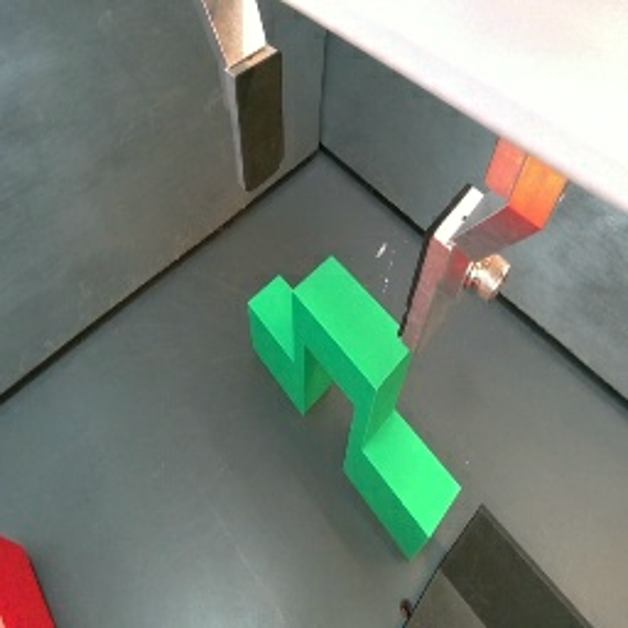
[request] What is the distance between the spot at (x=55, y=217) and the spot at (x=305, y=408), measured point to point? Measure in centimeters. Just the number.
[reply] 21.8
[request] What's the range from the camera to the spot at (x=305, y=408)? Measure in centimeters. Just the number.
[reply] 27.7
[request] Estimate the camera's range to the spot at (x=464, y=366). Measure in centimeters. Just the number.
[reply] 30.5
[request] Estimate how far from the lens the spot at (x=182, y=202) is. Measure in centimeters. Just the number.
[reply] 34.1
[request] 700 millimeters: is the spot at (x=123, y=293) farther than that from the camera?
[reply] nope
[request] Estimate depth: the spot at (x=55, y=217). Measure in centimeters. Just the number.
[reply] 28.9
